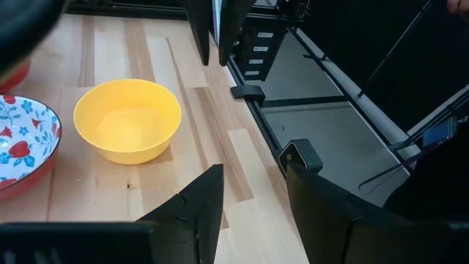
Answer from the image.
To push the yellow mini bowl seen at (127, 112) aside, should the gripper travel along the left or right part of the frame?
Left.
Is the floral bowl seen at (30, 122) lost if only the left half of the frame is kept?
No.
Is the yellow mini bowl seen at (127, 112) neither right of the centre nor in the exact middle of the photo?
Yes.
